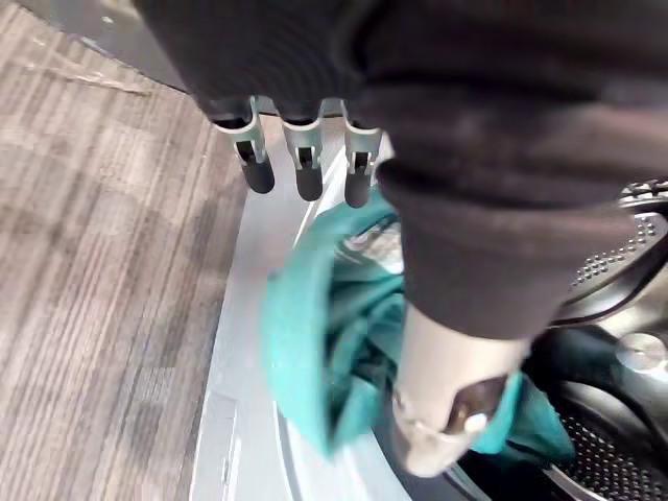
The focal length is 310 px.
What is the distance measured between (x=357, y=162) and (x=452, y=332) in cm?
11.5

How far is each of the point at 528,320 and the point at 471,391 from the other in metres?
0.022

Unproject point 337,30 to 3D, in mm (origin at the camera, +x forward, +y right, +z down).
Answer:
(54, -1, -39)

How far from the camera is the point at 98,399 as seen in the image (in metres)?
0.356

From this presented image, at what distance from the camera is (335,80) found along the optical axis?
0.065 metres

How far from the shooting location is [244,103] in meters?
0.107

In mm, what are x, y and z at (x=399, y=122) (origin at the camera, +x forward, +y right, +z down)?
(56, 10, -24)

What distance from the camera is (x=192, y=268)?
1.463ft

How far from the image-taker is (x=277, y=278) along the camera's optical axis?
17.1cm

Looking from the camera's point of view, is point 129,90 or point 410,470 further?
point 129,90

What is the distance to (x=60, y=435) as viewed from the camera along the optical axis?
1.082ft

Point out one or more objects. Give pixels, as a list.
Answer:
- drum (611, 437)

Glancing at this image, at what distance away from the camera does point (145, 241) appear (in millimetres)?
415

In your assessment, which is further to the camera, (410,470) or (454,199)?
(410,470)

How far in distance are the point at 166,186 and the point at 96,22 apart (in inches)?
10.87

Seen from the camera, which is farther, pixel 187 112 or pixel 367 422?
pixel 187 112

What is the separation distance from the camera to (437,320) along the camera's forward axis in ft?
0.215

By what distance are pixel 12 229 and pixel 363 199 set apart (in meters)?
0.399
